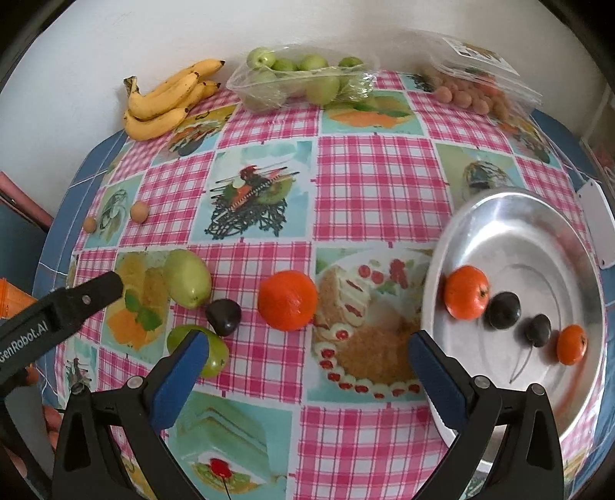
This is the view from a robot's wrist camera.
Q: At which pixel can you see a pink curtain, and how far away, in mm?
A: No pink curtain in view, so I can't say.
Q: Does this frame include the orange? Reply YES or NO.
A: YES
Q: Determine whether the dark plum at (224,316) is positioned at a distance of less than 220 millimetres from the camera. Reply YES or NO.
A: YES
